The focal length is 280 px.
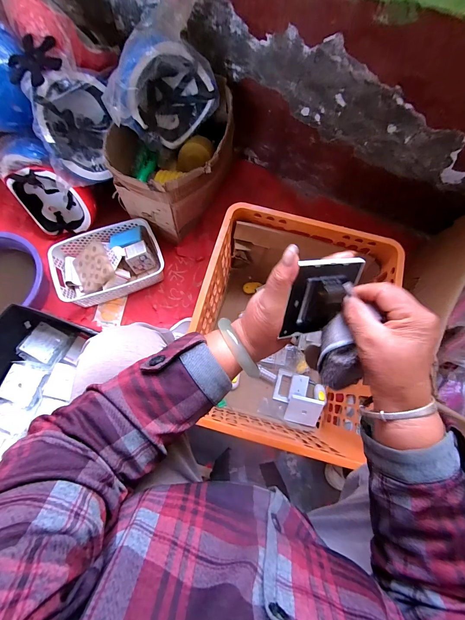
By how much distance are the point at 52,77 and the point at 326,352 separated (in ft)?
2.70

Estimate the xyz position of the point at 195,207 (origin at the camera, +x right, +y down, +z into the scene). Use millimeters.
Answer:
(-105, -296, 793)

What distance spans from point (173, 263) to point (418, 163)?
0.75 m

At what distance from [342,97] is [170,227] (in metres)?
0.55

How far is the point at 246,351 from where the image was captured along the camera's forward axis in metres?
0.28

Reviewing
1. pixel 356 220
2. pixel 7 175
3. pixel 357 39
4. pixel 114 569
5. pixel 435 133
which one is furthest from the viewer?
pixel 356 220

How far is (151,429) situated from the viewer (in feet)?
0.87

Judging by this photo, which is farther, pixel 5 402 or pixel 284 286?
pixel 5 402

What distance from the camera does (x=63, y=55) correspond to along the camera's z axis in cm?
61.2

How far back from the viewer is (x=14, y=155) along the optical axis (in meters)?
0.69

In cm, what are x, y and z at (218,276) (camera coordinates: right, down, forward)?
(-3.3, -7.8, 64.0)

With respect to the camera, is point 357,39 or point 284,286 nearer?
point 284,286

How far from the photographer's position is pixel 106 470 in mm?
248

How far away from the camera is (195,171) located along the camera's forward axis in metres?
0.66

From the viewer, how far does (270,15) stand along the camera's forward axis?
582 millimetres

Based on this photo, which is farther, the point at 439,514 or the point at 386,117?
the point at 386,117

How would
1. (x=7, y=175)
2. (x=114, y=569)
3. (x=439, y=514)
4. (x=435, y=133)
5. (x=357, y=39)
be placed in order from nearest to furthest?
(x=114, y=569) → (x=439, y=514) → (x=357, y=39) → (x=435, y=133) → (x=7, y=175)

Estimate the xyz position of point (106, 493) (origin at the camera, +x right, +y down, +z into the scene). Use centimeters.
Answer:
(-10.4, 15.2, 22.7)

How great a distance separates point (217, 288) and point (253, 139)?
22.45 inches

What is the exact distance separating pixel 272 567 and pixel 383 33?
0.85 metres

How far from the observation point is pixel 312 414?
71.8 cm

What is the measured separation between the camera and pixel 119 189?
73.6 cm

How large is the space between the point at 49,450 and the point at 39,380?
62.0cm
